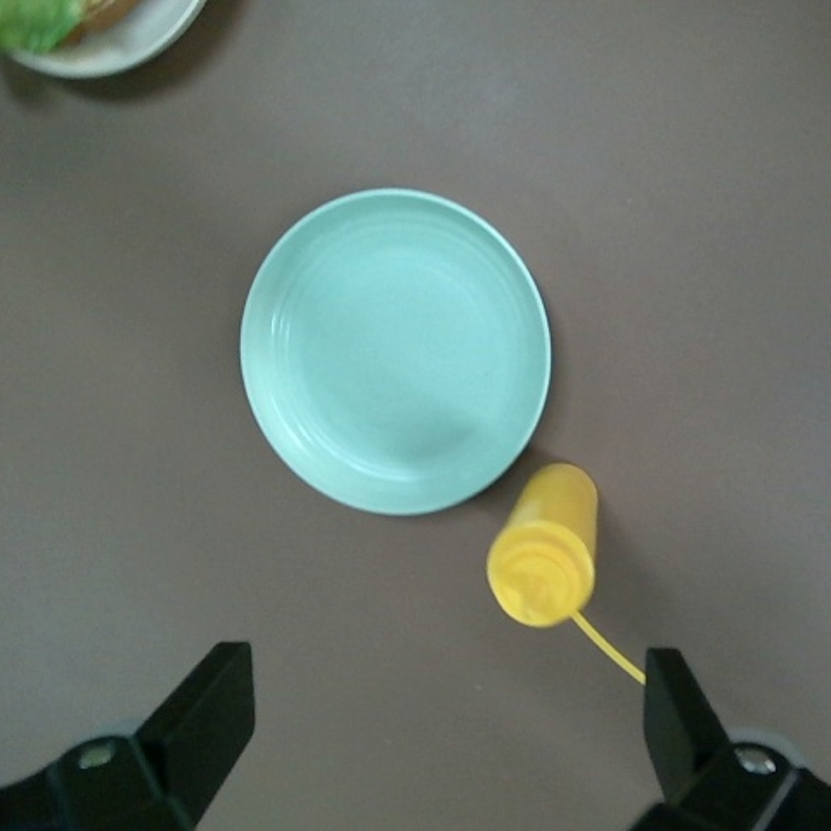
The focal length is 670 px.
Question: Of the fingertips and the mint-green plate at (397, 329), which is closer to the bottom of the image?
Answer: the fingertips

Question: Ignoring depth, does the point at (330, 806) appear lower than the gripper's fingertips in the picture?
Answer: yes

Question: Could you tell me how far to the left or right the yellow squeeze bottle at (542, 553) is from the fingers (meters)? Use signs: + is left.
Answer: -0.031

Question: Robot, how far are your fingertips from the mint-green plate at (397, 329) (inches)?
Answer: 11.6

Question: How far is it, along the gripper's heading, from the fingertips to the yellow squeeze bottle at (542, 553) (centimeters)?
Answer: 12.5

